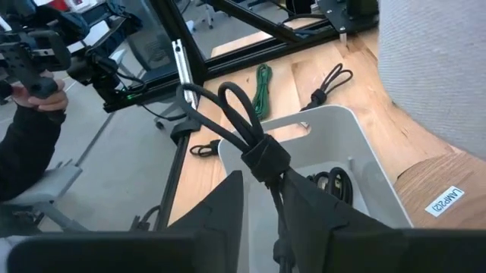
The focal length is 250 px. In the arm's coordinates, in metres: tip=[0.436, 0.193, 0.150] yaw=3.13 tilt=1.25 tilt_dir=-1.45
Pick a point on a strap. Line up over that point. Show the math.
Strap: pixel (266, 161)
Where the gripper would land: (264, 179)
Offset right in the picture ≈ 0.003 m
Offset up in the picture ≈ 0.004 m
Picture right, in the arm's axes = (cos(yaw), sin(yaw)) = (cos(3.13), sin(3.13)) = (-1.000, 0.012)
Picture up, in the arm's axes = (-sin(yaw), cos(yaw)) = (-0.012, -1.000)
Move = offset right × picture right + offset up × picture up = 0.003 × (-1.000, 0.012) + 0.004 × (-0.012, -1.000) = (-0.003, -0.004) m
New position = tip + move = (0.436, 0.193) + (-0.003, -0.004) = (0.433, 0.189) m
Distance to move = √((-0.003)² + (-0.004)²) = 0.005 m
Lined up before moving (within 0.02 m)? 0.005 < 0.02, so yes
